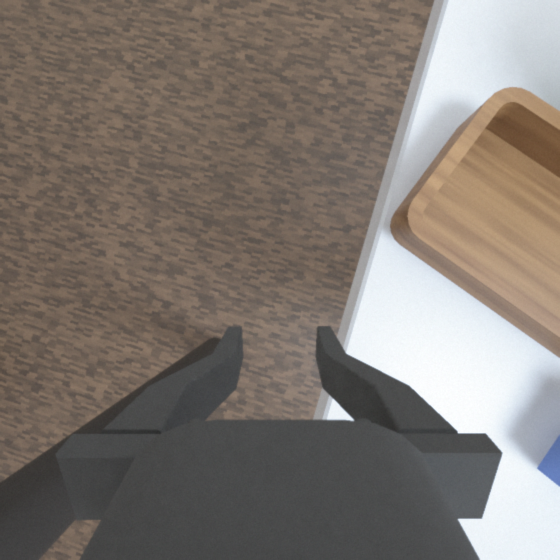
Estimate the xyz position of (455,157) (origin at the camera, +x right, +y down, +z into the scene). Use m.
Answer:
(0.080, -0.056, 0.126)

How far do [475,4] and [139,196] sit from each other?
108.1 cm

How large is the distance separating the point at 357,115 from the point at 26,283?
53.99 inches

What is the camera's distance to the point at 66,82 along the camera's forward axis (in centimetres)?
103.1

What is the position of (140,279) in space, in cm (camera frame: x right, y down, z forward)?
(-51.6, -0.2, 101.8)

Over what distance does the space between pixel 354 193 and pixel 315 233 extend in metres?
0.194

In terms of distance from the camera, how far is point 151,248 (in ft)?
3.328

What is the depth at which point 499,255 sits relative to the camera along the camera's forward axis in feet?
0.477

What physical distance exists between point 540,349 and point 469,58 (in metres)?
0.161

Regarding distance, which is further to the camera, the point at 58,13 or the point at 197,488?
the point at 58,13

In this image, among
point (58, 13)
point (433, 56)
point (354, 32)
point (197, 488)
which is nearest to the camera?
point (197, 488)

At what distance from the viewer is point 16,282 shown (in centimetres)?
104.9

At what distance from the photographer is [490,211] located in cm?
14.6

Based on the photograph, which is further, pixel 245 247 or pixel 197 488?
pixel 245 247

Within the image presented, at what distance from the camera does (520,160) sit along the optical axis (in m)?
0.144

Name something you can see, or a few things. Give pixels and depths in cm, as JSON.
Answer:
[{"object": "tray", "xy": [495, 212], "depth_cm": 14.5}]

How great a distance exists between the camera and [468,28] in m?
0.149

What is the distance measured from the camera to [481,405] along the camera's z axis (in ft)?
0.490
